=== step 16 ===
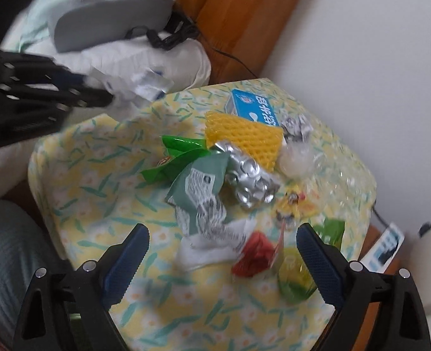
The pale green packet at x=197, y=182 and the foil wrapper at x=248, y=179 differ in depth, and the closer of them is the pale green packet.
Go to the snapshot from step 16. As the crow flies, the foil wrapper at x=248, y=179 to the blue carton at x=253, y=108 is 13 centimeters.
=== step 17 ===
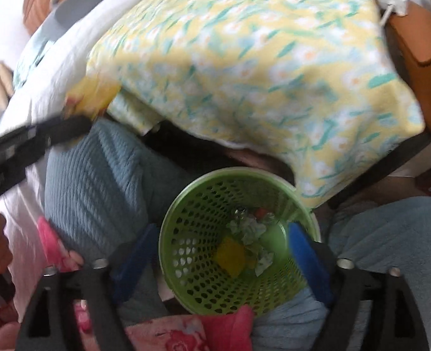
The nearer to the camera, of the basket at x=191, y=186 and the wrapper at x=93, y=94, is the wrapper.
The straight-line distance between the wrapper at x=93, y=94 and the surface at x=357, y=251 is 26 centimeters.
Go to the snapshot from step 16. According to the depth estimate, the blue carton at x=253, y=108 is 26 centimeters from the camera.
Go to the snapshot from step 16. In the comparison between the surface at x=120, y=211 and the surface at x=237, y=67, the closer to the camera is the surface at x=120, y=211.
